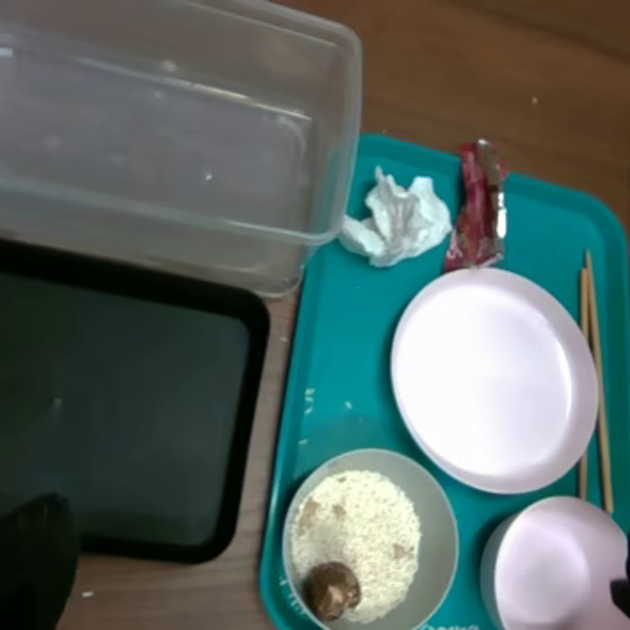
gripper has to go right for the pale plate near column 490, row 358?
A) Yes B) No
A
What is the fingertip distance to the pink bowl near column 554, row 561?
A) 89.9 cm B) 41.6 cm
B
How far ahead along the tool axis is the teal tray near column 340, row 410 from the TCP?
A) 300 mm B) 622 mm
A
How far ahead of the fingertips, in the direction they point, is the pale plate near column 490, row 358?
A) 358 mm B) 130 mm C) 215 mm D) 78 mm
A
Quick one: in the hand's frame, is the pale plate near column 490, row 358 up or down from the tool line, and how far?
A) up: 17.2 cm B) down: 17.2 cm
B
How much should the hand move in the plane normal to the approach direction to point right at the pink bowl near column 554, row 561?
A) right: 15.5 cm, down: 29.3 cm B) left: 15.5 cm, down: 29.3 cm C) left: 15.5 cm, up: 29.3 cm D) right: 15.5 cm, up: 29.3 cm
A
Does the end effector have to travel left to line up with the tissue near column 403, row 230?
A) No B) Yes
A
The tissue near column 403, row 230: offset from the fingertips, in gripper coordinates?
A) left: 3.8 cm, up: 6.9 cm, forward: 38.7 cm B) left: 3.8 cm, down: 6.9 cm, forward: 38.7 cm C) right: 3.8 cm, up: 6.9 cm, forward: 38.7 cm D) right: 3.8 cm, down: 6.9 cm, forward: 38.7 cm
D
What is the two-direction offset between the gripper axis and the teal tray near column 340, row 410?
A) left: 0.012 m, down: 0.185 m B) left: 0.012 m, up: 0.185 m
A
